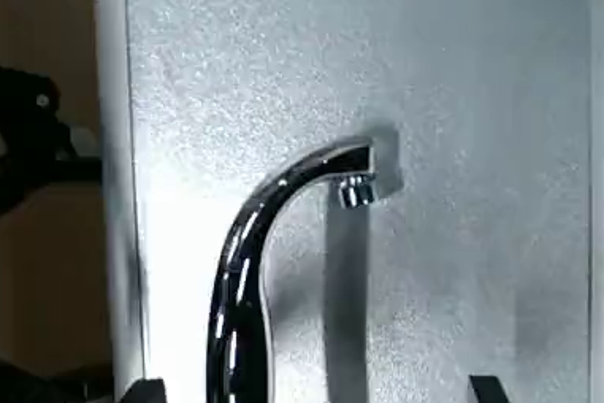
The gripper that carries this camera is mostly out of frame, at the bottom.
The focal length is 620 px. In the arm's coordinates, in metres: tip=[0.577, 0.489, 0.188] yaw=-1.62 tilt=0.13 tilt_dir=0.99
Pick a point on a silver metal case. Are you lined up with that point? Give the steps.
Silver metal case: pixel (457, 34)
Where the gripper would land: (337, 354)
Error right in the image ~ 0.035 m
Error up in the image ~ 0.093 m
Image right, in the arm's axes = (cos(yaw), sin(yaw)) = (cos(-1.62), sin(-1.62)) = (-0.049, -0.999)
Image up, in the arm's axes = (-sin(yaw), cos(yaw)) = (0.999, -0.049)
Move = error right * image right + error up * image up = 0.035 * (-0.049, -0.999) + 0.093 * (0.999, -0.049) = (0.091, -0.040) m
New position = tip + move = (0.577, 0.489) + (0.091, -0.040) = (0.668, 0.449) m
Length of the move = sqrt(0.091**2 + (-0.040)**2) = 0.099 m
Lined up (within 0.02 m)? 0.099 >= 0.02, so no
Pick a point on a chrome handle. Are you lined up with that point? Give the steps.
Chrome handle: pixel (238, 348)
Where the gripper would land: (337, 354)
Error right in the image ~ -0.020 m
Error up in the image ~ 0.012 m
Image right, in the arm's axes = (cos(yaw), sin(yaw)) = (cos(-1.62), sin(-1.62)) = (-0.049, -0.999)
Image up, in the arm's axes = (-sin(yaw), cos(yaw)) = (0.999, -0.049)
Move = error right * image right + error up * image up = -0.020 * (-0.049, -0.999) + 0.012 * (0.999, -0.049) = (0.013, 0.019) m
New position = tip + move = (0.577, 0.489) + (0.013, 0.019) = (0.590, 0.508) m
Length of the move = sqrt(0.013**2 + 0.019**2) = 0.023 m
Lined up (within 0.02 m)? 0.023 >= 0.02, so no
